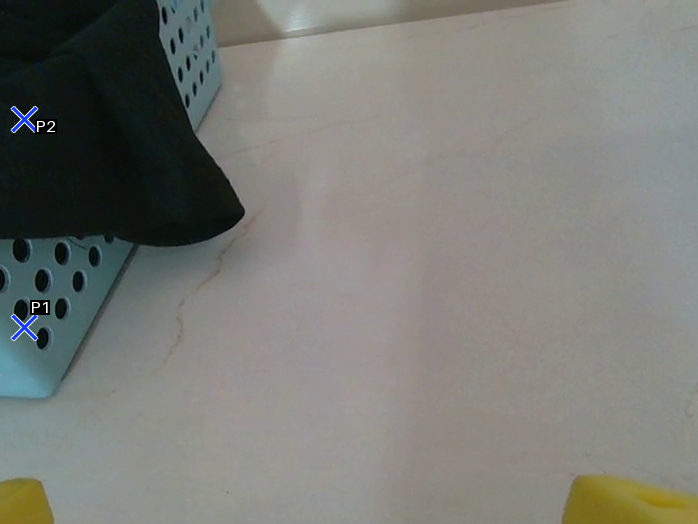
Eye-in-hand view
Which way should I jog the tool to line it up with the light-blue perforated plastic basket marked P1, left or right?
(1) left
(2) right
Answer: 1
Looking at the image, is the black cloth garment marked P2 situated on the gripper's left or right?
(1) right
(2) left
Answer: 2
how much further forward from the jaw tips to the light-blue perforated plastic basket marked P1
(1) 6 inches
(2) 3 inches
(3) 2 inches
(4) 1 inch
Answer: 2
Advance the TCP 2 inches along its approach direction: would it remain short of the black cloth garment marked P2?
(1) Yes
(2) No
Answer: 1
